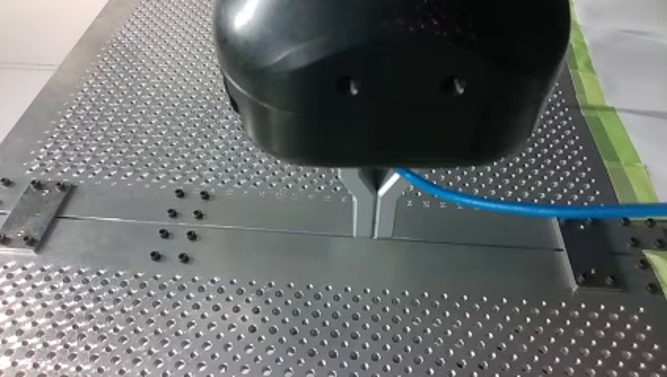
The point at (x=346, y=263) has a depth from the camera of 20.4 inches.
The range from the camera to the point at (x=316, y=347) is 17.9 inches.
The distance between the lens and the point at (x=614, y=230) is 21.8 inches.
